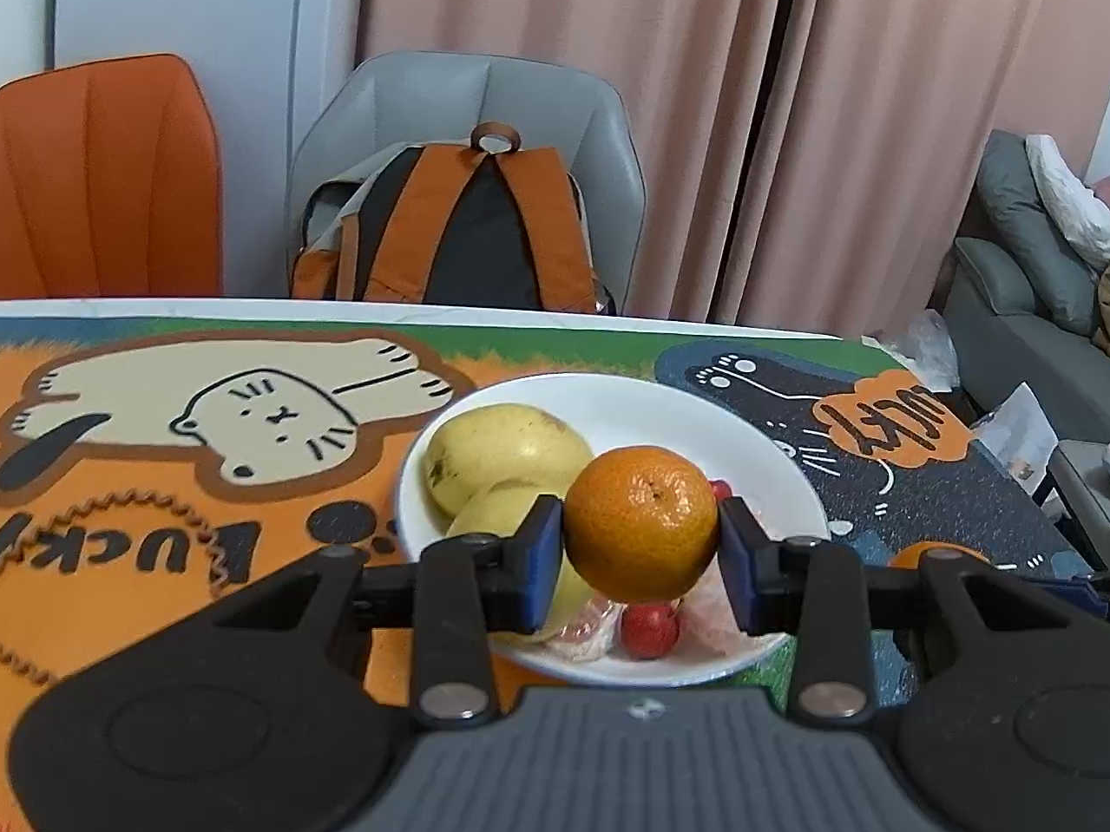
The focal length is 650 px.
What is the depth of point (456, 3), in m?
1.265
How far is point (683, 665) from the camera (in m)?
0.236
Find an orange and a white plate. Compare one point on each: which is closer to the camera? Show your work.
Orange: at (642, 509), depth ≈ 12.9 cm
White plate: at (614, 411), depth ≈ 37.7 cm
Depths: 12.9 < 37.7
Answer: orange
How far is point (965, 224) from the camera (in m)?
2.011
